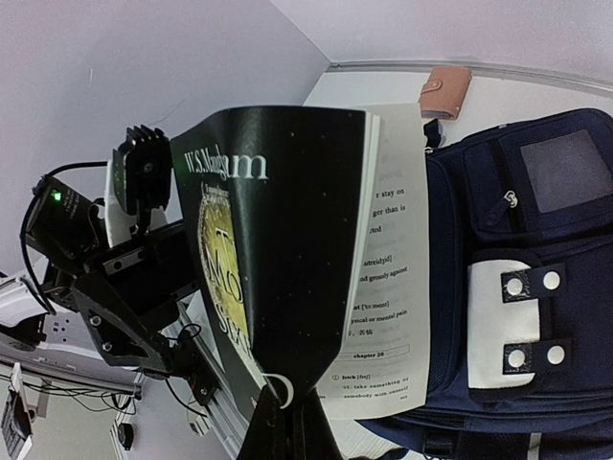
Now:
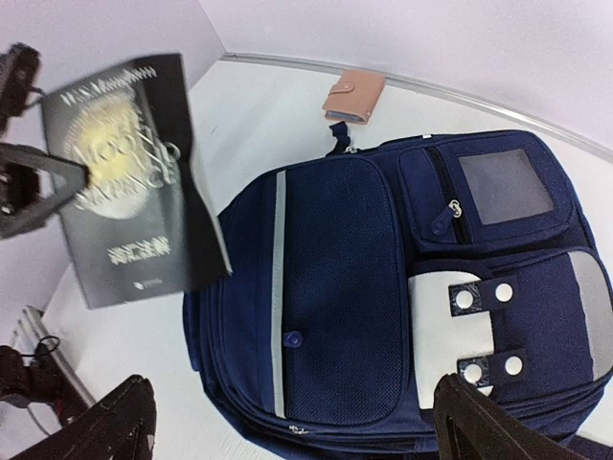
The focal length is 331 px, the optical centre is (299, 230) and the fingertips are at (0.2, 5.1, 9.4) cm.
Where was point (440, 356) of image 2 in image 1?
[489, 339]
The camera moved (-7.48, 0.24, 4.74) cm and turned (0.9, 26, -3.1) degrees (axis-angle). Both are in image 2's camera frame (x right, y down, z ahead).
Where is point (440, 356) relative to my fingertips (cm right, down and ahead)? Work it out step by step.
Match in image 1: (489, 339)
Lens distortion: too large to triangulate
Depth by eye ≈ 22.7 cm
Right of the camera ≈ 10.8 cm
Down from the camera ≈ 9.7 cm
From the fingertips = (right, down, depth) − fingertips = (10.8, 9.7, 22.7) − (0.2, 5.1, 9.4) = (10.6, 4.6, 13.3) cm
Between the fingers? no
